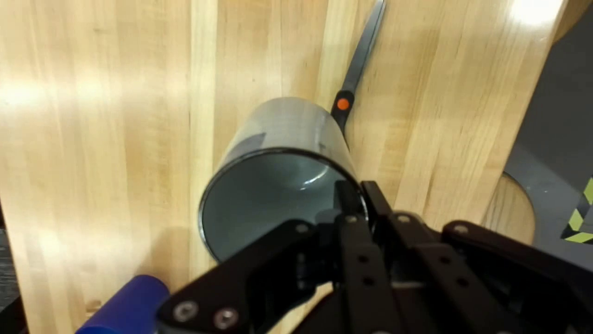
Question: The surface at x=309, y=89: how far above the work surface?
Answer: 0 millimeters

